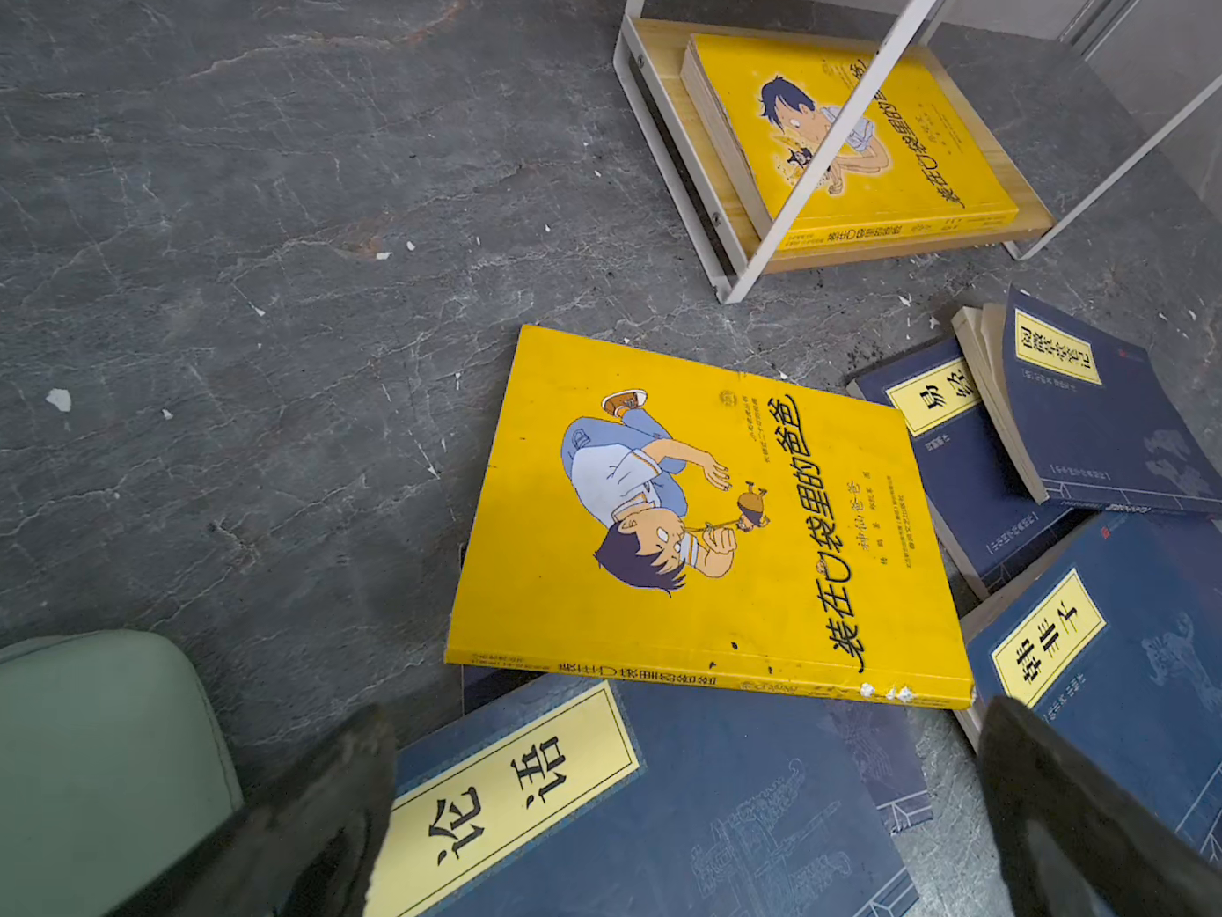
Input: Pulled directly away from the camera, would the yellow book at (705, 539) lead the way ahead of the labelled navy book at (1104, 448)?
Output: no
Input: If this image were projected onto a thin screen and watched from in front of the screen, would the labelled navy book at (1104, 448) appear to the right or left of the yellow book at (705, 539)?
Output: right
Input: Which is nearer the left edge of the frame, the labelled navy book at (1104, 448) or the yellow book at (705, 539)?
Output: the yellow book
